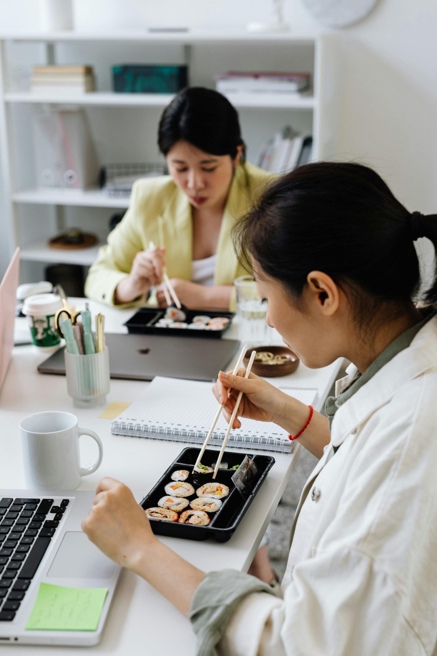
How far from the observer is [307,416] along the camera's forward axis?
1.10 meters

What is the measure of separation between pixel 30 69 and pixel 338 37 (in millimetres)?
1461

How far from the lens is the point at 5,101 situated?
286 centimetres

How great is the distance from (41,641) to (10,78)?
9.06 feet

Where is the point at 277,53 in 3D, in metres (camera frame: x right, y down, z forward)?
(0.27, -1.24, 2.91)

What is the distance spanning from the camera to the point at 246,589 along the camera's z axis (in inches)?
27.7

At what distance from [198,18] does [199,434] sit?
240cm

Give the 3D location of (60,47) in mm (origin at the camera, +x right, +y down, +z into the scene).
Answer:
(-783, -1394, 3187)

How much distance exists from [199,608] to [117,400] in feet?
2.13

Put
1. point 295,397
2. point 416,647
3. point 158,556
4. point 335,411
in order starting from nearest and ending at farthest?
point 416,647 < point 158,556 < point 335,411 < point 295,397

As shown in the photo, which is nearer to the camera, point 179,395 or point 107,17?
point 179,395

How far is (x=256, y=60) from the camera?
116 inches

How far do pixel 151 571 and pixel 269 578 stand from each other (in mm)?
950

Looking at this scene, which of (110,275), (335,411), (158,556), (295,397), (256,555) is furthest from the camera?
(110,275)

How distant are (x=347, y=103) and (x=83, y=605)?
259 cm

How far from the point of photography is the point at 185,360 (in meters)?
1.46

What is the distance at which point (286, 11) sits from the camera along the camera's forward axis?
9.20ft

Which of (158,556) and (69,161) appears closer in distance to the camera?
(158,556)

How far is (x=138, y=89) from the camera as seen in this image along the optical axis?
111 inches

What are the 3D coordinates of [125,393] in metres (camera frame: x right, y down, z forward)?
(-0.19, 0.14, 1.33)

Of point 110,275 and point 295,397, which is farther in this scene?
point 110,275

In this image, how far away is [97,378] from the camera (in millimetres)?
1247

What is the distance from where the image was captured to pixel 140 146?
3235mm
